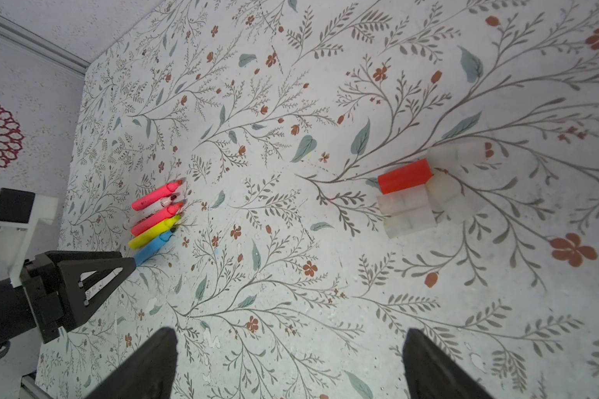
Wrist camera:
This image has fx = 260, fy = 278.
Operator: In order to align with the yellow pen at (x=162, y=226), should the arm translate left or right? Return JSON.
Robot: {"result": "left"}
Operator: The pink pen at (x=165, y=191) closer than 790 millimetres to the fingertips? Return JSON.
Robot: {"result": true}
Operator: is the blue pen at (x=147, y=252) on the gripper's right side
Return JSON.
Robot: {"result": false}
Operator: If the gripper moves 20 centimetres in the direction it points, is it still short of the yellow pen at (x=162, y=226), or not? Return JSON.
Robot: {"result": true}
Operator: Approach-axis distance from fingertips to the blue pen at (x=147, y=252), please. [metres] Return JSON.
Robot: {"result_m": 0.244}
